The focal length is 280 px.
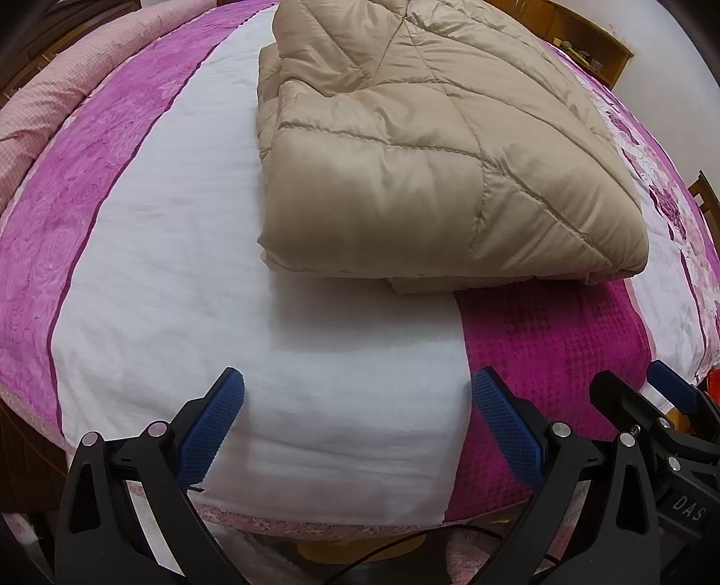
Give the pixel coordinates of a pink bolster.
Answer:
(68,89)

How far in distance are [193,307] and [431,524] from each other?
0.18 metres

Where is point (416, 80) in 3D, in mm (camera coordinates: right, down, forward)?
(26, -94, 94)

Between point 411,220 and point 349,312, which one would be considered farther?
point 349,312

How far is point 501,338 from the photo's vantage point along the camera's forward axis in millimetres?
133

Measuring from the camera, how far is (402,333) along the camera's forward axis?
13.5 cm

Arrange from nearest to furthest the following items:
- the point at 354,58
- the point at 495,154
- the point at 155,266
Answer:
1. the point at 495,154
2. the point at 354,58
3. the point at 155,266

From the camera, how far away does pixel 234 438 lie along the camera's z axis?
0.373 feet

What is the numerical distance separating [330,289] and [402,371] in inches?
2.17

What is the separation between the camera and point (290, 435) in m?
0.12

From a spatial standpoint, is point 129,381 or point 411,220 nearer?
point 411,220

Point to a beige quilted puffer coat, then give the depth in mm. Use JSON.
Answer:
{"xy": [423, 148], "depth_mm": 78}

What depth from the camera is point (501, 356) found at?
0.421 ft

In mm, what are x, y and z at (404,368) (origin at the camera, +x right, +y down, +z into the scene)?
(22, 35, 128)

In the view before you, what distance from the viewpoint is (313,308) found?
13.9cm

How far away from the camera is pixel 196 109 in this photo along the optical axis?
22.2 centimetres

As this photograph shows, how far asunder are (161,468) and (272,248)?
7.4 cm

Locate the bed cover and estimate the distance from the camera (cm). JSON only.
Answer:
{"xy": [148, 253], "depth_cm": 15.0}

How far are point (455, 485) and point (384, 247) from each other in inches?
4.77

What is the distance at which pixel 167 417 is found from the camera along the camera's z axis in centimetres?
11.3
